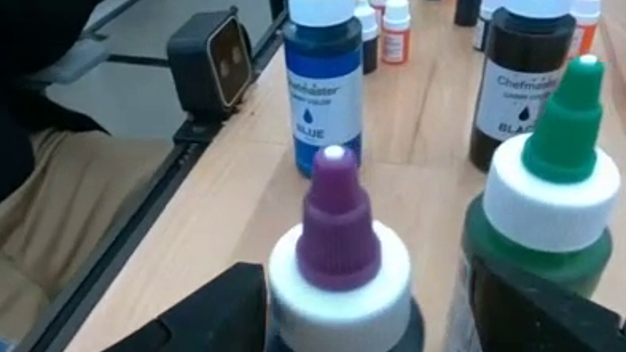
Euclidean the point at (311, 163)–the white collar @ (338, 309) - 17 centimetres
nearest to cam (the point at (153, 295)|the point at (599, 26)) - The point at (153, 295)
closer to viewer the point at (322, 94) vs the white collar @ (338, 309) - The white collar @ (338, 309)
the point at (7, 271) observed depth - 53 centimetres
depth order the point at (144, 254) vs the point at (381, 107) - farther - The point at (381, 107)
depth reading for the point at (311, 163) - 26 centimetres
